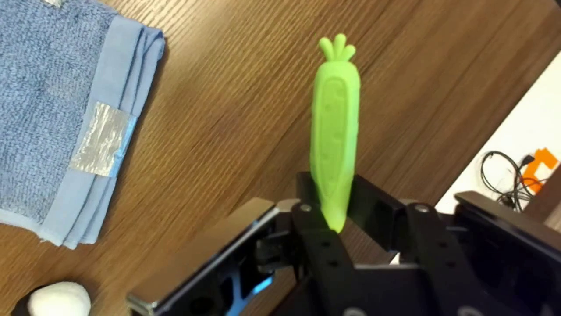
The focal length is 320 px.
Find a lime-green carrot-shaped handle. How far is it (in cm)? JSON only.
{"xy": [335, 127], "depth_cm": 14.5}
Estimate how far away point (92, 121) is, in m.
0.219
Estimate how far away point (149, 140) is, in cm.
24.3
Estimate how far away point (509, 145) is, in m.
0.308
